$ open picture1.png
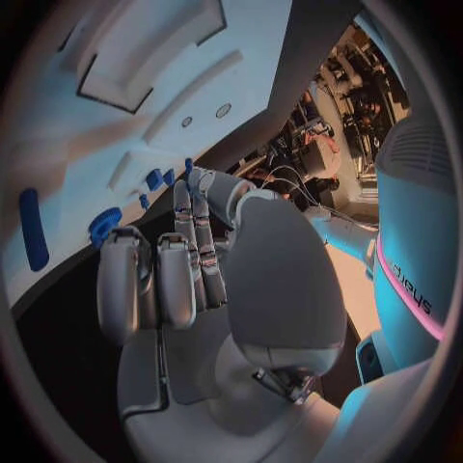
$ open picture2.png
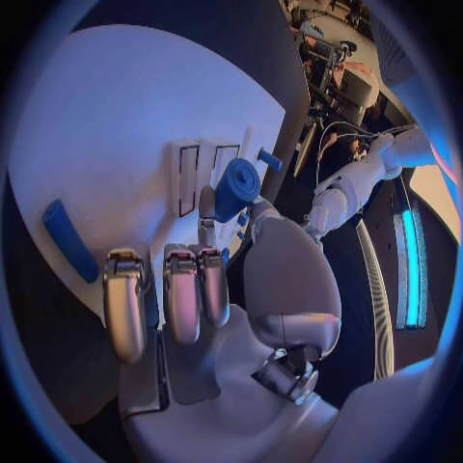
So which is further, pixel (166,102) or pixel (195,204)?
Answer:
Pixel (195,204)
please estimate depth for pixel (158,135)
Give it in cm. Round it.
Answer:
8cm
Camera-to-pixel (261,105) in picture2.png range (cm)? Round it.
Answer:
15cm
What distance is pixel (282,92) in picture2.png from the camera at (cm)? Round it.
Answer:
18cm
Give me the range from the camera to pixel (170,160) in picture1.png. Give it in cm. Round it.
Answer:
17cm
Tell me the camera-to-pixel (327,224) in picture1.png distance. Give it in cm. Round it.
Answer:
41cm
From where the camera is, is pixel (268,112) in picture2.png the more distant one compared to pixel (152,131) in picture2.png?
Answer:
Yep
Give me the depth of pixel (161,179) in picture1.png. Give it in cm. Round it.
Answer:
16cm
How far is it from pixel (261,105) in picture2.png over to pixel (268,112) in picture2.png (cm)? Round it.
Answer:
4cm
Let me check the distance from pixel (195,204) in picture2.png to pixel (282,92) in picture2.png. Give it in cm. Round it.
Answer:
24cm
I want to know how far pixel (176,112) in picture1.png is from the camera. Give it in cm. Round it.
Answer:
9cm
